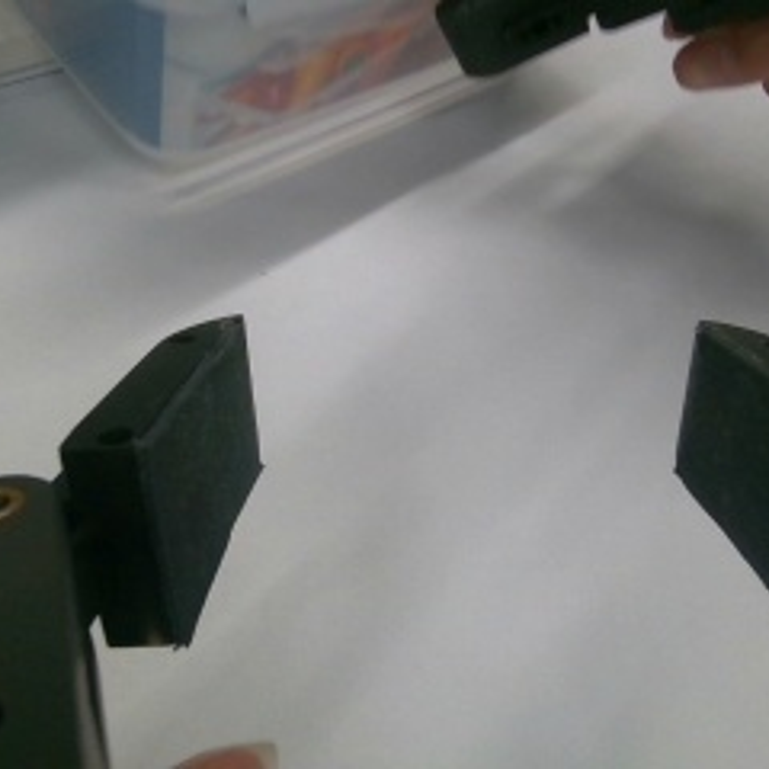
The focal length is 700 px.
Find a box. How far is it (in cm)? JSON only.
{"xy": [222, 78], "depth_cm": 19.7}
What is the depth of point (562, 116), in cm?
28.3
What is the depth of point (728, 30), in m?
0.185
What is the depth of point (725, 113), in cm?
31.8
